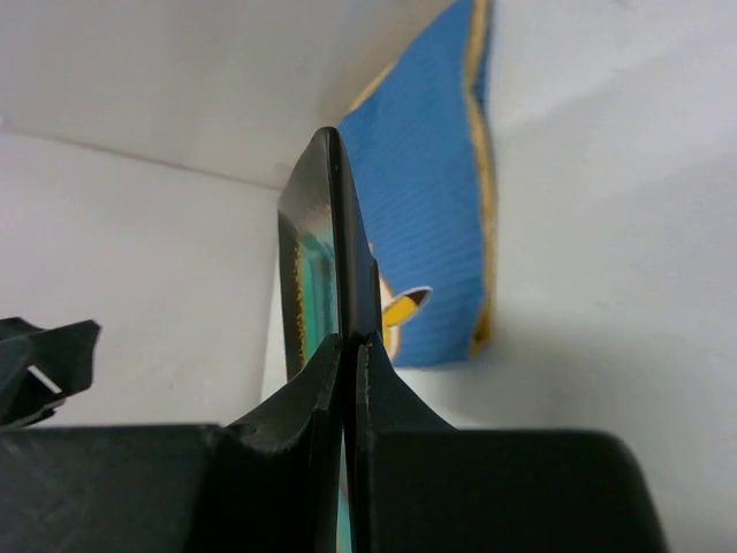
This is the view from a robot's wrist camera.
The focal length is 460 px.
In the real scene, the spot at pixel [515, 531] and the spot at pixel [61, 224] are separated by one thousand fifty-two millimetres, point to point.
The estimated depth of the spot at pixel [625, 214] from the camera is two hundred seventy-one millimetres.
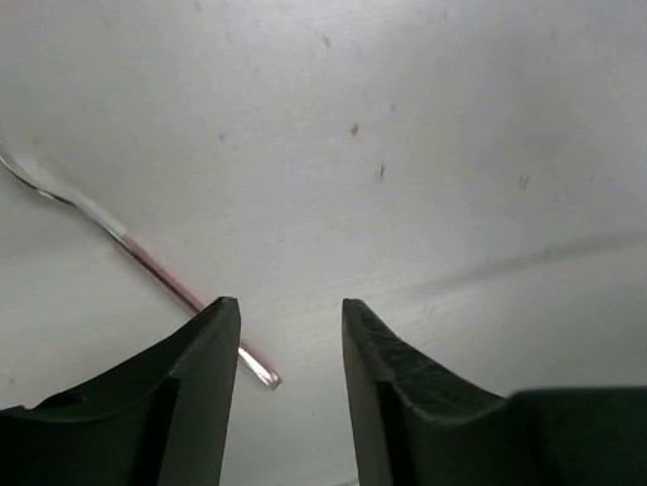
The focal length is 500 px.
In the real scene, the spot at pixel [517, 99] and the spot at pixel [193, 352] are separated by two hundred fifty-one millimetres, point to point.
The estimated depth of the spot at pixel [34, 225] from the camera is two hundred thirty-two millimetres.
